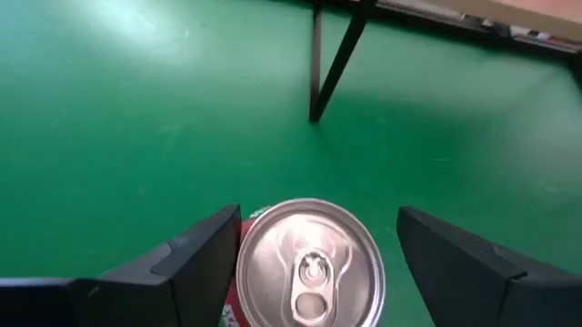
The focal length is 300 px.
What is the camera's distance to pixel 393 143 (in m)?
0.305

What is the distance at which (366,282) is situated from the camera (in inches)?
4.39

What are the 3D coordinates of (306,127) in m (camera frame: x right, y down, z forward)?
(0.012, -0.038, 0.292)

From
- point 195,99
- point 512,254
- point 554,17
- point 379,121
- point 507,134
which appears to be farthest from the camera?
point 507,134

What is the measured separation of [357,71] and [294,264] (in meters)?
0.296

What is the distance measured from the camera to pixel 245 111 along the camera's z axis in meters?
0.287

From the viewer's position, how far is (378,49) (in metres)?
0.377

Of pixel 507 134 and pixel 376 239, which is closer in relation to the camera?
pixel 376 239

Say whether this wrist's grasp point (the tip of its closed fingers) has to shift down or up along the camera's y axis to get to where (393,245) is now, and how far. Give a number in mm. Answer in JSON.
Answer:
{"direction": "down", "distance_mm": 49}

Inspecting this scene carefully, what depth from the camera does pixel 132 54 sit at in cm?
29.4

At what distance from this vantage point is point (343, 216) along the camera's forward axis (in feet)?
0.394

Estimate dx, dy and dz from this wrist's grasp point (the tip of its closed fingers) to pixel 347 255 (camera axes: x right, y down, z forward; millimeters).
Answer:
(11, 16, 4)

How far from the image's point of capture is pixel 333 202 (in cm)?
25.8

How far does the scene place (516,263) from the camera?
0.211 feet

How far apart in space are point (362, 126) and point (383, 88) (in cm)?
6.9

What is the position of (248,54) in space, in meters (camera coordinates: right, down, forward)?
(-0.050, -0.125, 0.325)

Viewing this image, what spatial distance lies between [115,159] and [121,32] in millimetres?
156

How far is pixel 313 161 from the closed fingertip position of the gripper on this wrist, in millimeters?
168

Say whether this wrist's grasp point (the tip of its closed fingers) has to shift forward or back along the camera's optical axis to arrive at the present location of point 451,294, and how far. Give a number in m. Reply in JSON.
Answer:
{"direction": "back", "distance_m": 0.033}

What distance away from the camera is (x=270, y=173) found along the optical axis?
26.1 centimetres

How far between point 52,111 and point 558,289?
0.326 m

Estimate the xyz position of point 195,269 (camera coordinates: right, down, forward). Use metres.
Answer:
(-0.022, 0.023, 0.066)

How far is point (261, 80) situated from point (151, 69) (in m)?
0.109

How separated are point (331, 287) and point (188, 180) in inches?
6.86

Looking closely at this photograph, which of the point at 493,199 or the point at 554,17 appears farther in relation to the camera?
the point at 493,199

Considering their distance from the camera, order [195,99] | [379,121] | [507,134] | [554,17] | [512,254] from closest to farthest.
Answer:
[512,254]
[554,17]
[195,99]
[379,121]
[507,134]

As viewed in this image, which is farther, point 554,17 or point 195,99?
point 195,99
